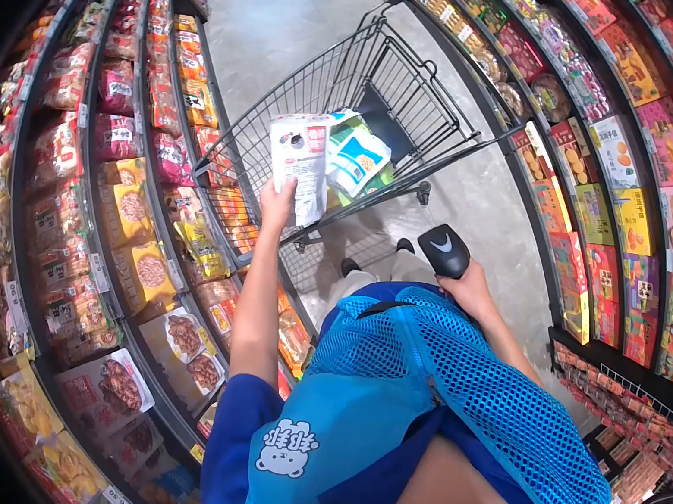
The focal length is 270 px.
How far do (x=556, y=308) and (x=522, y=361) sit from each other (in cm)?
136.1

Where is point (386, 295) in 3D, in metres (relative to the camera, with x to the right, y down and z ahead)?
(0.085, 0.075, 0.446)

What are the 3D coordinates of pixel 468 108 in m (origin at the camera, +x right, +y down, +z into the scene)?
(0.775, -0.865, 1.261)

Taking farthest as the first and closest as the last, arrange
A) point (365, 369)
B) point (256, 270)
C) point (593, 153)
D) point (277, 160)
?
point (593, 153), point (277, 160), point (256, 270), point (365, 369)

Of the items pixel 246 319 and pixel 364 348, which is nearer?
pixel 364 348

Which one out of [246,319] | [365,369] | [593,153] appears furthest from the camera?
[593,153]

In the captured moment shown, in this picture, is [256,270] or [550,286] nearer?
[256,270]

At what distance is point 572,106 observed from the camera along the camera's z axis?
0.592 m

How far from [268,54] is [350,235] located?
1232mm

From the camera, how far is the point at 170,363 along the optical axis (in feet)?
1.750

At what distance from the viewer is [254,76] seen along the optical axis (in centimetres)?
128.0

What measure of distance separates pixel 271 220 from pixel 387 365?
1.111 feet

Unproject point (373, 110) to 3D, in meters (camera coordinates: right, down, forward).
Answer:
(0.117, -0.470, 0.782)

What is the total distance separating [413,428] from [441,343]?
12.9 centimetres

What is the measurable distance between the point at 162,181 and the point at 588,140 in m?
1.609

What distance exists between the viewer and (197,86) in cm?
114.1

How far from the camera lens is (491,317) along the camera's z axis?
358mm

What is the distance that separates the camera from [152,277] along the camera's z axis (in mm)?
583

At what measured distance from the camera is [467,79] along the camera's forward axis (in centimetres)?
115.6

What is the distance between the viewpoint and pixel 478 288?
1.239 ft

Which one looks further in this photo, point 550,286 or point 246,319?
point 550,286

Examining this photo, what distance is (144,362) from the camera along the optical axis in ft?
1.390

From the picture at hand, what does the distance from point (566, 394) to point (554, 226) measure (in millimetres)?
1142
